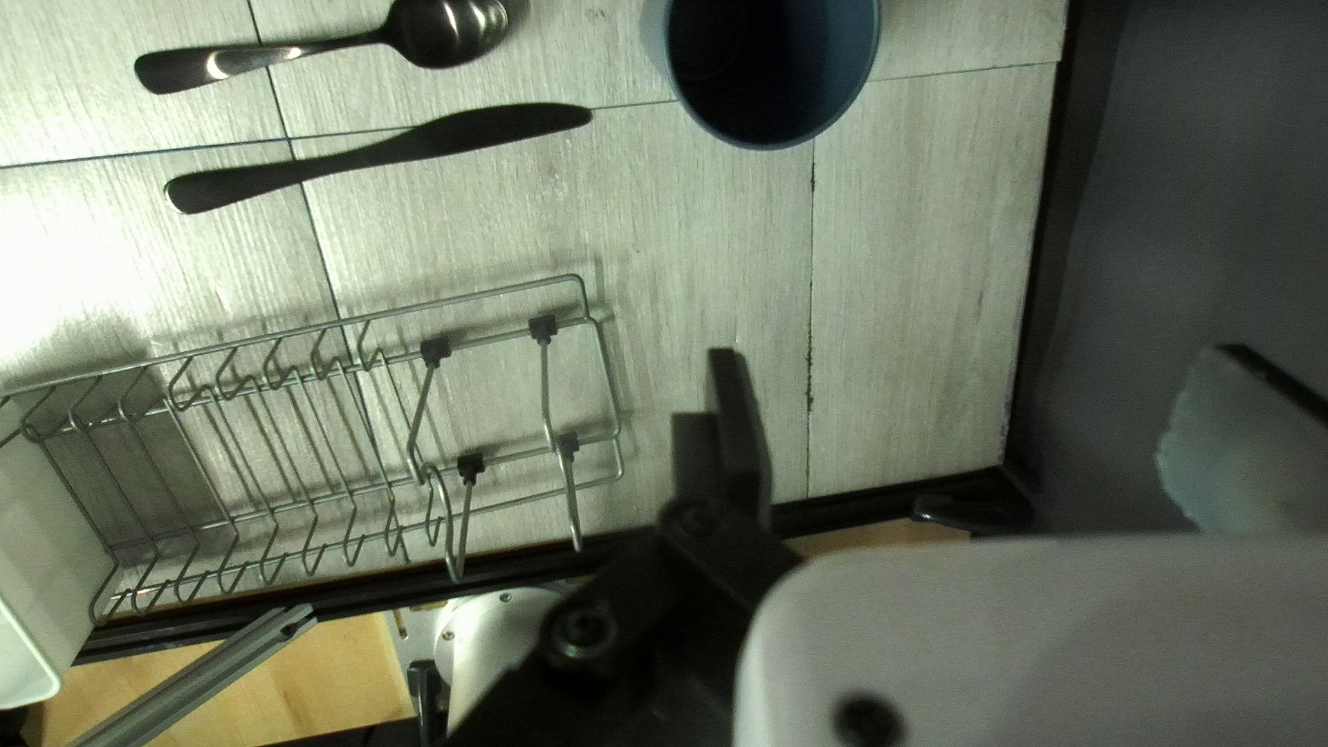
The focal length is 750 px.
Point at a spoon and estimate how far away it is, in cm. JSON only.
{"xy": [438, 32], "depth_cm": 39.4}
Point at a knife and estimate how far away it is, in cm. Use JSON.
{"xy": [373, 156], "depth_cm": 42.2}
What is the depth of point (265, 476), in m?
0.500
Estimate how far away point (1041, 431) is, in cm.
58.8
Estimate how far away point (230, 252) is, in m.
0.434
